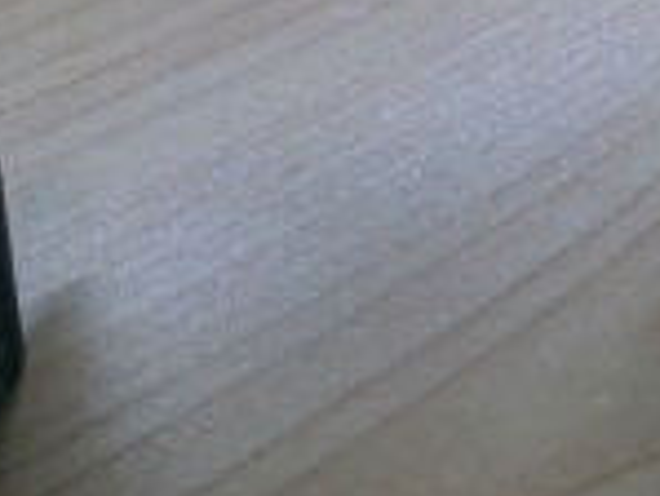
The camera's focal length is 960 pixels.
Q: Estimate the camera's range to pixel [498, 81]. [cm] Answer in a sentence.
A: Measured from the camera, pixel [498, 81] is 11.6 centimeters away.
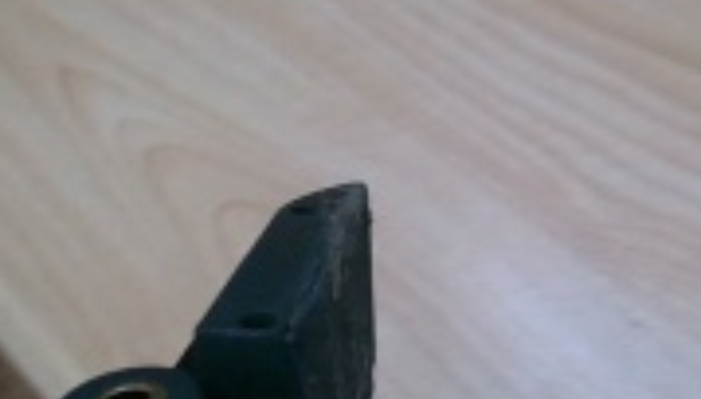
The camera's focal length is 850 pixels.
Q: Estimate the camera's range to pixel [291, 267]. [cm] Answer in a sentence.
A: Measured from the camera, pixel [291, 267] is 8.6 centimeters away.
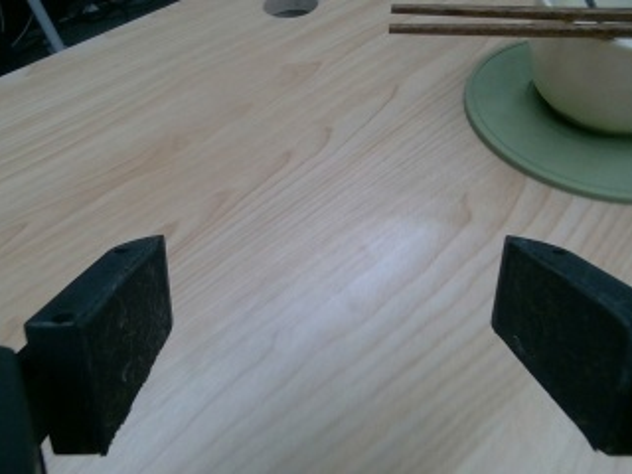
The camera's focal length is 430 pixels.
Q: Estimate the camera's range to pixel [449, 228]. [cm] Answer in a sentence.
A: Measured from the camera, pixel [449, 228] is 23.2 centimeters away.
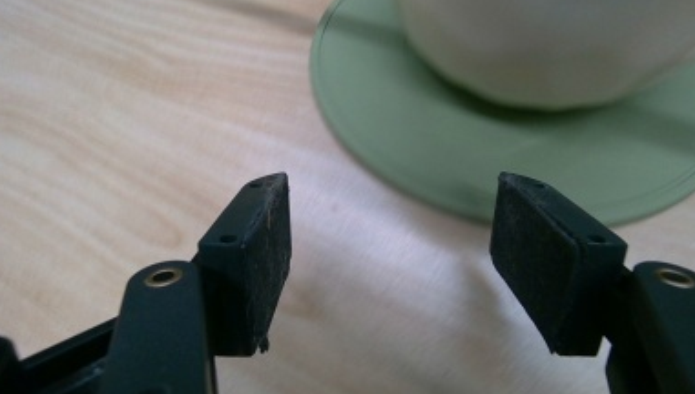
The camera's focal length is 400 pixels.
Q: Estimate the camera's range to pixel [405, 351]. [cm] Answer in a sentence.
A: Measured from the camera, pixel [405, 351] is 10.4 centimeters away.
